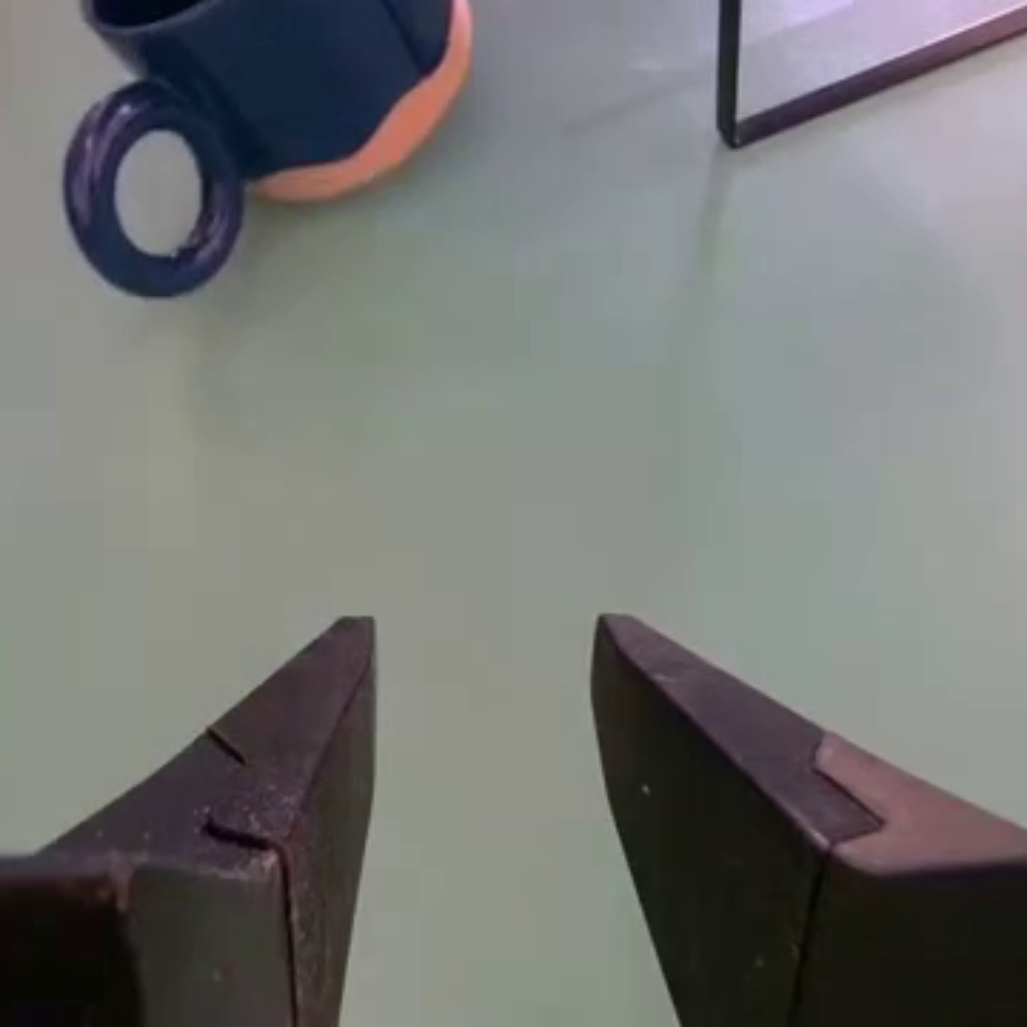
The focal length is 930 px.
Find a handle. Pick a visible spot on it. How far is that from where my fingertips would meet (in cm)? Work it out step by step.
Where the fingertips would meet: at (512, 675), depth ≈ 10.9 cm
Handle: at (146, 109), depth ≈ 27.7 cm
Forward = object depth - fingertip depth = 27.7 - 10.9 = 16.8 cm
Right of the fingertips ≈ -9.4 cm
Down from the fingertips ≈ -14.1 cm
Straight-line distance = sqrt(forward^2 + right^2 + down^2) = sqrt(16.8^2 + (-9.4)^2 + (-14.1)^2) = 23.9 cm
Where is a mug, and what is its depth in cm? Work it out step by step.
Location: (298, 87)
Opposite edges: (69, 148), (415, 148)
Size in the image = 415 - 69 = 346 px
Physical size ≈ 10.9 cm
Distance = focal length * physical size / size in the image = 930 * 10.9 / 346 = 29.3 cm
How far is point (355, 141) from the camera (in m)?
0.299
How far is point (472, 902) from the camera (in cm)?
21.6
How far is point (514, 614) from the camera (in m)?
0.247
